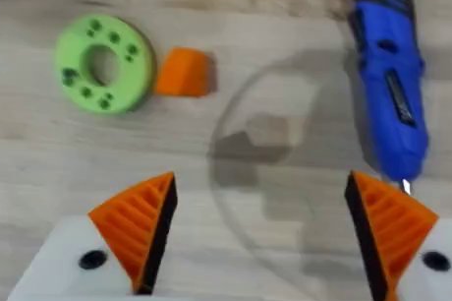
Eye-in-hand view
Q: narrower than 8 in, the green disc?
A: Yes.
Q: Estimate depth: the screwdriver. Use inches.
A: 11.5
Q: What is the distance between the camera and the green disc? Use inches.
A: 12.9
